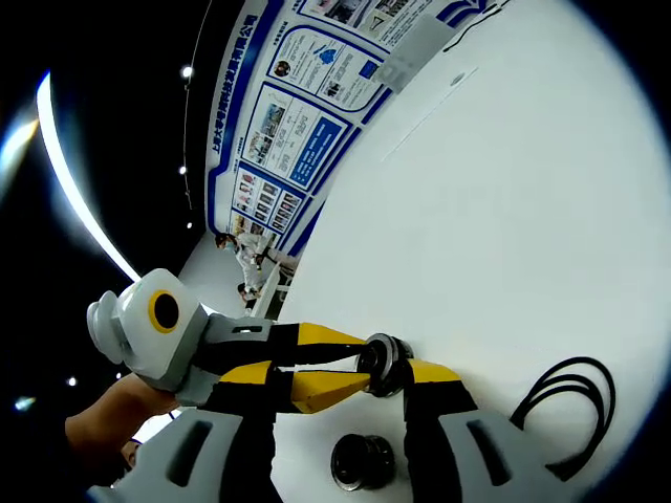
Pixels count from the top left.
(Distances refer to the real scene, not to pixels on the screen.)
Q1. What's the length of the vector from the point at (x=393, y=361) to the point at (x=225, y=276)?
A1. They're about 439 centimetres apart.

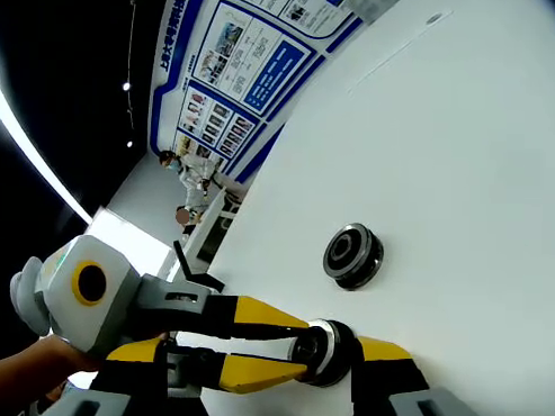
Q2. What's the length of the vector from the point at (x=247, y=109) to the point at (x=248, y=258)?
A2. They're about 272 centimetres apart.

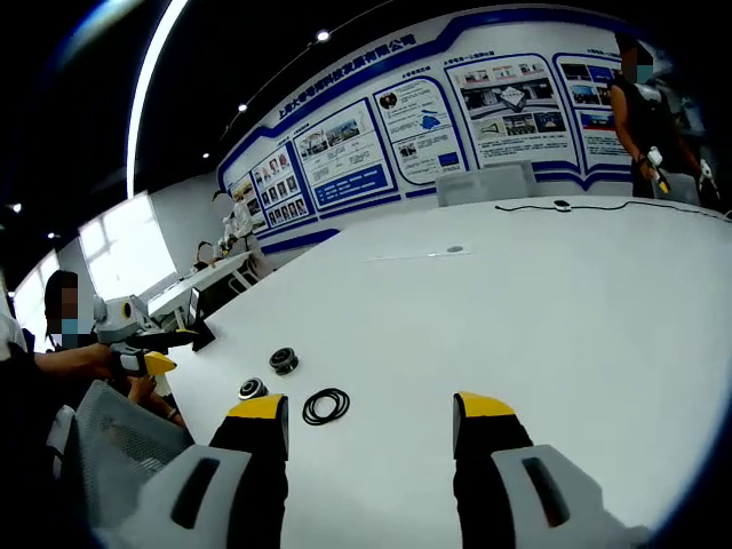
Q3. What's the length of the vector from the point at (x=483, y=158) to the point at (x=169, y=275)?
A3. They're about 457 centimetres apart.

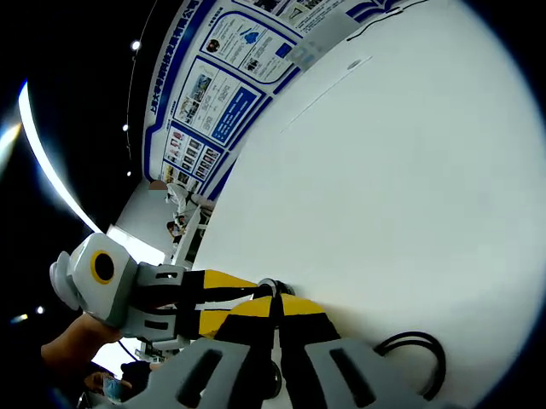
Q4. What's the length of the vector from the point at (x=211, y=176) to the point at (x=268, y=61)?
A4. They're about 239 centimetres apart.

